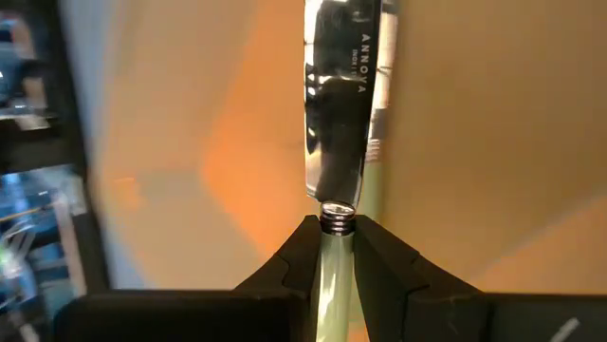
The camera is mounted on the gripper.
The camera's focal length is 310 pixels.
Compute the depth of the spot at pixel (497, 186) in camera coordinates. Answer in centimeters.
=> 11.8 centimeters.
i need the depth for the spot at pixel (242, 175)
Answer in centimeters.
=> 20.5 centimeters from the camera.
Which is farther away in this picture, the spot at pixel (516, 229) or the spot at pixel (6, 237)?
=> Probably the spot at pixel (6, 237).
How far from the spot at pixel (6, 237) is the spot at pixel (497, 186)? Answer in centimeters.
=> approx 209.8 centimeters
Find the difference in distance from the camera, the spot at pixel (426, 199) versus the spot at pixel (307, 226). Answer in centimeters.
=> My estimate is 4.2 centimeters.
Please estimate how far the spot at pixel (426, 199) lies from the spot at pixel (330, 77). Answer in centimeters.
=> Roughly 8.1 centimeters in a straight line.
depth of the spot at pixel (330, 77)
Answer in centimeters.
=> Looks like 8.1 centimeters.
